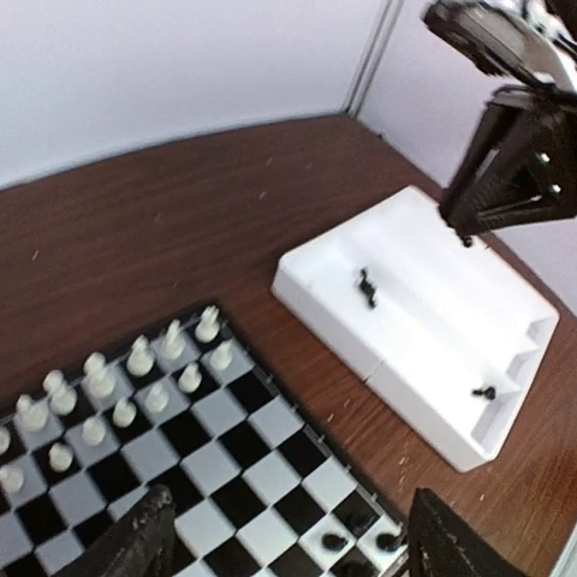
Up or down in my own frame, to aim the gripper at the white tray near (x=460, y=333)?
Down
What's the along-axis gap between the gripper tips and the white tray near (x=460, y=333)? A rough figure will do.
285 mm
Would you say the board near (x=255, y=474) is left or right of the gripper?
Left
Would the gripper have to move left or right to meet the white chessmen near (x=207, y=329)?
Left
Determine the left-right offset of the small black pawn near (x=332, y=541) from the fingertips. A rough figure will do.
Right by 30 mm
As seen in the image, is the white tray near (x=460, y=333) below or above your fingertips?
Above
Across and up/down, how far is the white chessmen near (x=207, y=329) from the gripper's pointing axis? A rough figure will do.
Left by 71 mm, down by 74 mm
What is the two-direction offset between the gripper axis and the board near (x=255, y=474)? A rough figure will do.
Left by 26 mm, down by 143 mm
